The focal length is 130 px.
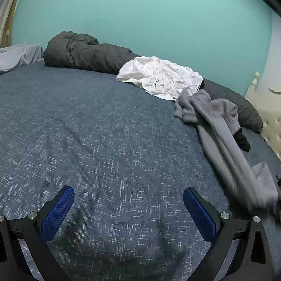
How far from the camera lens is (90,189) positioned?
0.163 meters

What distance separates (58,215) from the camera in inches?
2.76

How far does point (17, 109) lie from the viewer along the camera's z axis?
0.224 m

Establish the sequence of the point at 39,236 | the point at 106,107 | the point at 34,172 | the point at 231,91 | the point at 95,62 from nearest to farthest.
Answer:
the point at 39,236 < the point at 34,172 < the point at 106,107 < the point at 95,62 < the point at 231,91

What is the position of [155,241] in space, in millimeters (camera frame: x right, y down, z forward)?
(23, 133, 138)

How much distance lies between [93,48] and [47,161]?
0.721m

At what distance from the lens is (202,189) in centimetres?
23.0

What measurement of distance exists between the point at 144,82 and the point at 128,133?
0.429m

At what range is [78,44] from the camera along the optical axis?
59.4 cm

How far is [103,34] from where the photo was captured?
820 millimetres

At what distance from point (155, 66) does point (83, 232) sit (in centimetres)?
78.7

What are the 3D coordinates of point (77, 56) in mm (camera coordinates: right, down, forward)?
(-344, -492, 586)

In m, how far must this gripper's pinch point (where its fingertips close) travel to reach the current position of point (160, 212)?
0.089

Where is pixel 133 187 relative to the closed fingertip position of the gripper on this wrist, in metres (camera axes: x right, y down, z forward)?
(0.002, 0.029, 0.064)

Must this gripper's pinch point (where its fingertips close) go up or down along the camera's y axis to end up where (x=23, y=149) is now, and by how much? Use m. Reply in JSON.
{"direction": "up", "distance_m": 0.029}

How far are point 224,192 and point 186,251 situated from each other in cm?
17.3

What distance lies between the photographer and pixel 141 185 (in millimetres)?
198

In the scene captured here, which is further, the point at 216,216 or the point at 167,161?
the point at 167,161

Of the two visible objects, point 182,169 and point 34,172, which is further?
point 182,169

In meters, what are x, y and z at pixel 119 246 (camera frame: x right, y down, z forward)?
(-0.023, 0.127, 0.121)

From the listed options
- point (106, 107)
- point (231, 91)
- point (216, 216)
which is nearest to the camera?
point (216, 216)

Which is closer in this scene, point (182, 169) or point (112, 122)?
point (182, 169)

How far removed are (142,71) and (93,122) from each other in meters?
0.489

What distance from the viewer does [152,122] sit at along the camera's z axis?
0.366 m

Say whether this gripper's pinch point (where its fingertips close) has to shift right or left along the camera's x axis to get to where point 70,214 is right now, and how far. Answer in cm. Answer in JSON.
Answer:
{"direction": "left", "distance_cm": 7.2}

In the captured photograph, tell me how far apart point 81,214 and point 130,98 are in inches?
15.96

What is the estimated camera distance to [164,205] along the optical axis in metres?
0.184
